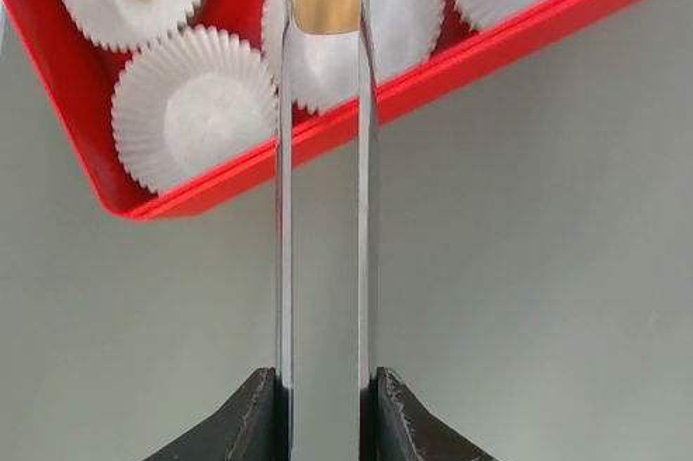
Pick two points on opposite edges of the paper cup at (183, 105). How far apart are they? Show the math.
Physical size ≈ 7.6 cm
Edge pixels: (115, 140), (264, 65)
Apparent size = √((264 − 115)² + (140 − 65)²) = 167 px
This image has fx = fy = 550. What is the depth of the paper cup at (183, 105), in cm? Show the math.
Distance from the camera = focal length × physical size ÷ apparent size = 550 × 7.6 ÷ 167 = 25.0 cm
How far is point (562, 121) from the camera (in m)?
0.24
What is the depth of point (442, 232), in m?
0.26
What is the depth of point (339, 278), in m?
0.28
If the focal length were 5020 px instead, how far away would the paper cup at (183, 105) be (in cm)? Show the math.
Distance from the camera = focal length × physical size ÷ apparent size = 5020 × 7.6 ÷ 167 = 228.5 cm
